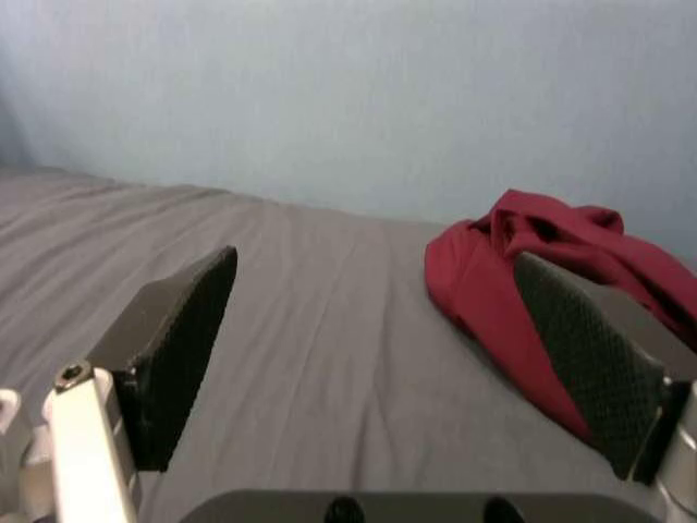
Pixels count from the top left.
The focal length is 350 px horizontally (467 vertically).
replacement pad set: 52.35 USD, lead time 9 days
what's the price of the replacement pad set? 52.35 USD
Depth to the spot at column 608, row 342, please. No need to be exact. 8 cm.
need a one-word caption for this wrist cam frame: Fabric
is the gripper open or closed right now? Open, jaws wide apart
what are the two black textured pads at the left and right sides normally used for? Gripping objects
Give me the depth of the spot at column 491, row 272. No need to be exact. 38 cm.
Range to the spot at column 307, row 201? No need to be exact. 80 cm.
